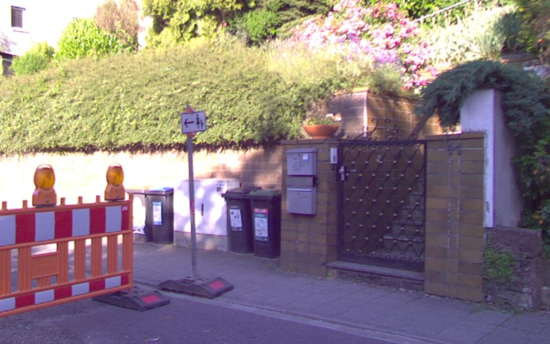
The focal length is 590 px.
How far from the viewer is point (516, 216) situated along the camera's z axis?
6.56 m

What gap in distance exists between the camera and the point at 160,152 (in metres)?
10.2

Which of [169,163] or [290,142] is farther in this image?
[169,163]

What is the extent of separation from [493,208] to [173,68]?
19.7 ft

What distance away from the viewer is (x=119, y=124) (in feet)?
33.4

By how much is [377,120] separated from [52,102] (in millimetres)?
6975

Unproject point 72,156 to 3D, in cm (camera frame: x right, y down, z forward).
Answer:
(-408, -29, 1155)

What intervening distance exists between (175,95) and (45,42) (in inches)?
952

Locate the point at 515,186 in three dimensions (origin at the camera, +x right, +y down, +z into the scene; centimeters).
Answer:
(245, 14, 655)

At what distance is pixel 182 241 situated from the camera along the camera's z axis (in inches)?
368

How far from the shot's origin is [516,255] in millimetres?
5940

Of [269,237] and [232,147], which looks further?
[232,147]

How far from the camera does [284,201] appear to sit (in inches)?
297

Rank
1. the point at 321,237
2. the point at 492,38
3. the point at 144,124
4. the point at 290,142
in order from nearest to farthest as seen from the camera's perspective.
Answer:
the point at 321,237
the point at 290,142
the point at 144,124
the point at 492,38

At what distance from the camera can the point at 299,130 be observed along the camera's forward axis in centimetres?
850

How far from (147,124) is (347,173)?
13.1 ft

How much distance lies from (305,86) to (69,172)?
226 inches

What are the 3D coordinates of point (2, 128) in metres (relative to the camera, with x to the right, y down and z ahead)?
(-6.08, -0.93, 12.53)

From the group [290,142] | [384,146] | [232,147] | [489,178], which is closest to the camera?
[489,178]

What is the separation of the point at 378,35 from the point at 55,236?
21.8 feet

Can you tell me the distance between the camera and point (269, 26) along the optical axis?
14116mm

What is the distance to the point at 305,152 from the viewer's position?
721 cm

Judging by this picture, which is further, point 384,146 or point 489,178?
point 384,146
